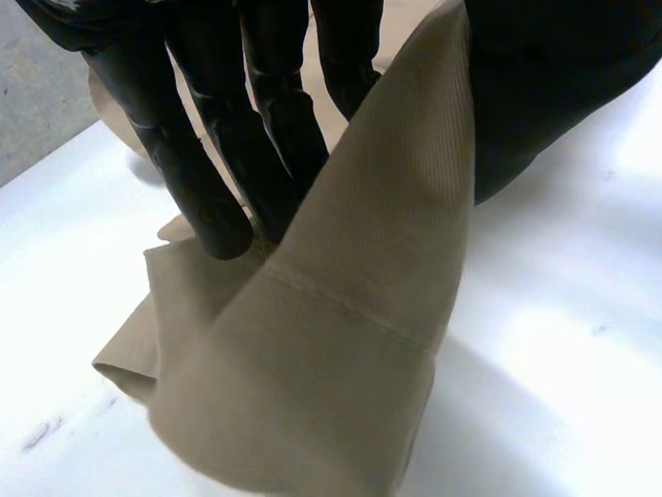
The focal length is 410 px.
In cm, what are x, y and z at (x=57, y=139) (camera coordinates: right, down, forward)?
(-45.0, -18.5, 65.9)

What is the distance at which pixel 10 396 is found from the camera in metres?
0.281

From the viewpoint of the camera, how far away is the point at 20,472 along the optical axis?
233 mm

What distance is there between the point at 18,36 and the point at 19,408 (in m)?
0.576

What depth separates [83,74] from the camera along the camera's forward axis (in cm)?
64.6

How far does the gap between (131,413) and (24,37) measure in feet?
2.081

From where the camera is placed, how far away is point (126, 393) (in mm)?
237

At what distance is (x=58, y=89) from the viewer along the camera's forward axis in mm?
634

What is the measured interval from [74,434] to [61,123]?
59.8cm

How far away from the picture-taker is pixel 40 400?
0.266 meters

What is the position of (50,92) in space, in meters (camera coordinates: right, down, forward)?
(-0.441, -0.249, 0.630)

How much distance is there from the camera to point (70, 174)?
56.1cm

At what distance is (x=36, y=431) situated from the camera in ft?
0.817

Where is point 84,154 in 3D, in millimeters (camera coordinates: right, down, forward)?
(-368, -144, 598)

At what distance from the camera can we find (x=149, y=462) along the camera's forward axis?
20.7cm
